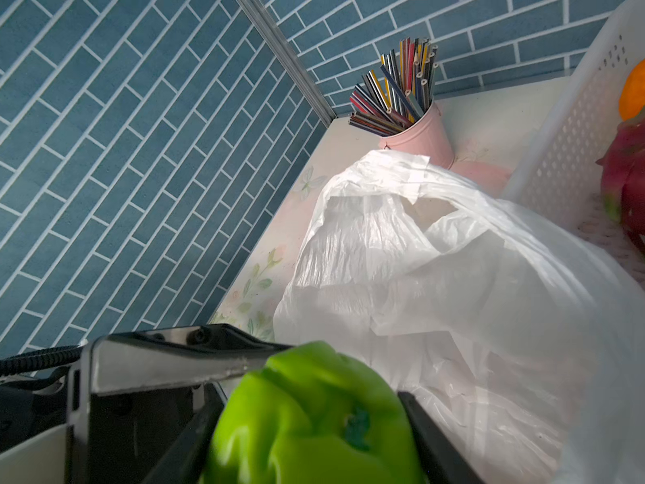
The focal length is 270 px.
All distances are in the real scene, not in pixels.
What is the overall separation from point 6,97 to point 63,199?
17.0 cm

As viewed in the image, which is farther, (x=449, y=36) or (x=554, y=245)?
(x=449, y=36)

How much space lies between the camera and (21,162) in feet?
1.536

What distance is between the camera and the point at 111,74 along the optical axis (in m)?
0.530

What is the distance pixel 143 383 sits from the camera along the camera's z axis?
9.2 cm

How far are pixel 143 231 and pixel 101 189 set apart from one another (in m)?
0.113

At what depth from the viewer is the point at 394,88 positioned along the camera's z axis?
0.404 m

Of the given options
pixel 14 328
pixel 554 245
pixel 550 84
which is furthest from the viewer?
pixel 14 328

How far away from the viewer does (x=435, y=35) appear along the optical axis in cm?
52.3

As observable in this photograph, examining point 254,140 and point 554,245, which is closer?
point 554,245

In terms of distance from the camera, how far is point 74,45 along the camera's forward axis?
0.489 m

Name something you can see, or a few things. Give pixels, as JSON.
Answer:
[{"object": "bumpy green fruit", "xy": [310, 414]}]

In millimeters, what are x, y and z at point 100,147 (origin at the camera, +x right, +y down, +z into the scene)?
(-455, -180, 537)

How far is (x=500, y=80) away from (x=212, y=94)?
605 mm

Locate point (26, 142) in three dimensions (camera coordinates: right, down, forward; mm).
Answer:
(-539, -170, 468)

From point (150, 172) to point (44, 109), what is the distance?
19.1cm

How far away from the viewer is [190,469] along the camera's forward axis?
2.25 inches

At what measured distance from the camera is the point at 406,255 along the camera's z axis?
206 mm
